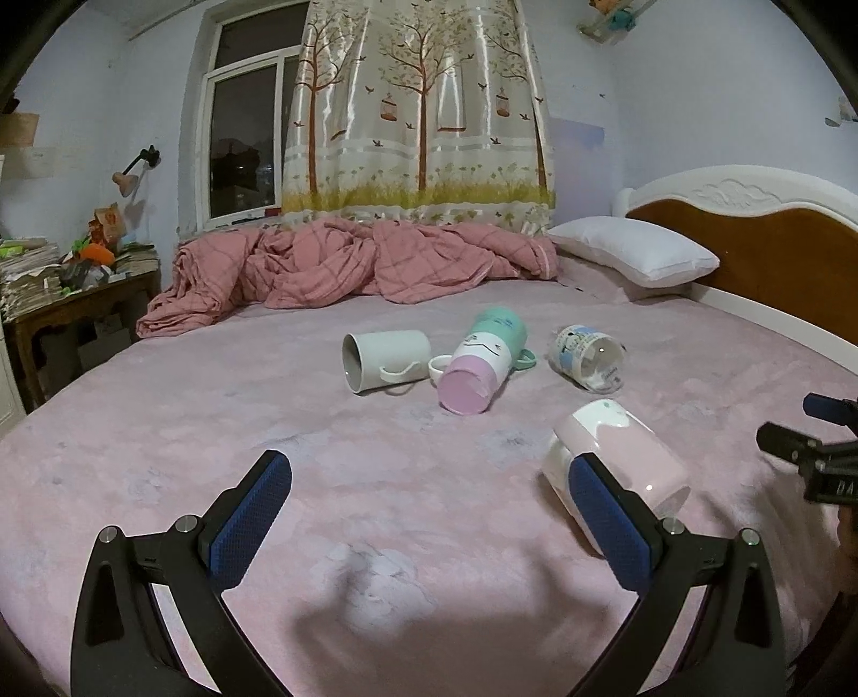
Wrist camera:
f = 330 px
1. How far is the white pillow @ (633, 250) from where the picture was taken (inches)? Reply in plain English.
From the viewpoint of this photo, the white pillow @ (633, 250) is 33.1 inches away.
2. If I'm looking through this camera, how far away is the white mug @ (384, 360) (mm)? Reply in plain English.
The camera sees the white mug @ (384, 360) at a depth of 430 millimeters.
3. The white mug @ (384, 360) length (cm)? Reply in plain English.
A ruler laid along the white mug @ (384, 360) would read about 12.8 centimeters.
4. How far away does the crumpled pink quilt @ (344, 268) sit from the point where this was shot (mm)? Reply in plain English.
Measured from the camera, the crumpled pink quilt @ (344, 268) is 1029 millimeters away.
